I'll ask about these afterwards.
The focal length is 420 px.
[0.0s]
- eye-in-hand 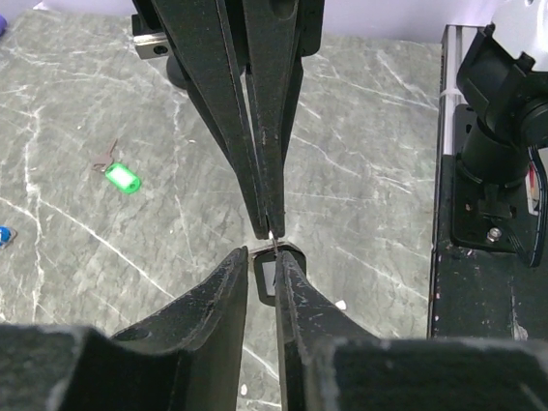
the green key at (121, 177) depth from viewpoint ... 464 millimetres
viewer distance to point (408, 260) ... 383 millimetres
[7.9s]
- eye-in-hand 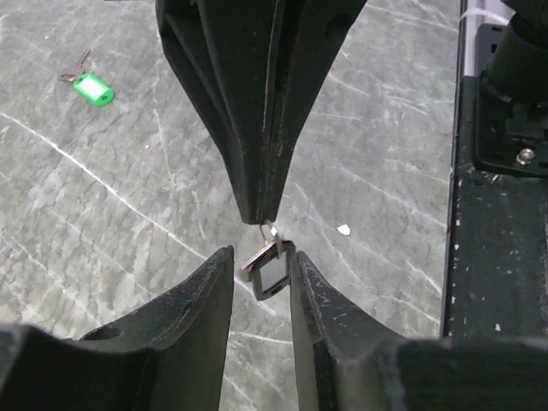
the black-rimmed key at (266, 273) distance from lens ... 170 millimetres
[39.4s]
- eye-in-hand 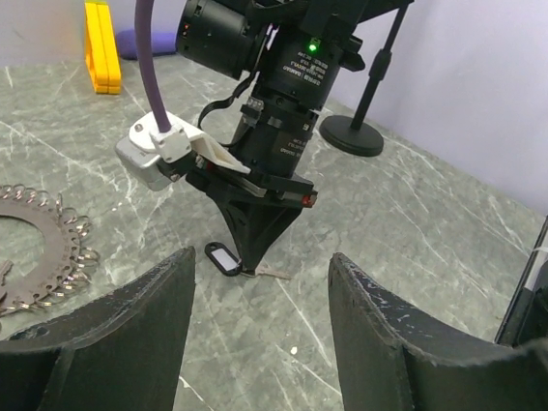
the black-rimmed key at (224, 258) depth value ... 405 millimetres
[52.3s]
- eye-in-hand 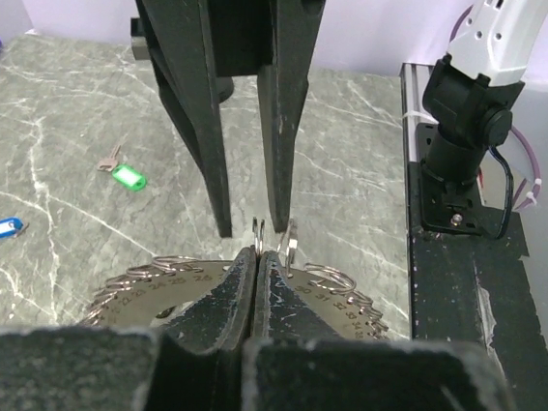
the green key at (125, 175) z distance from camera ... 508 millimetres
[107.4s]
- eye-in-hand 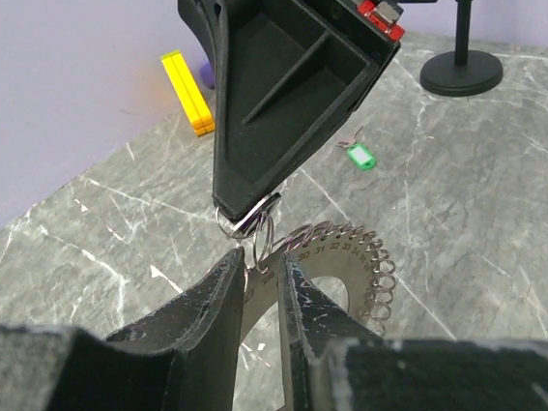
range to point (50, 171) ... 632 millimetres
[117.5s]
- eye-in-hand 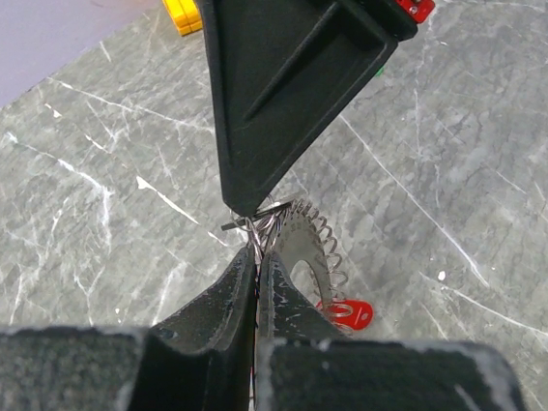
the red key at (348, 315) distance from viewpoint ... 304 millimetres
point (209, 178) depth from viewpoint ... 416 millimetres
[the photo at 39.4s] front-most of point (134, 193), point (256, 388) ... point (256, 388)
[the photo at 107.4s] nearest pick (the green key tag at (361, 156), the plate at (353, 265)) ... the plate
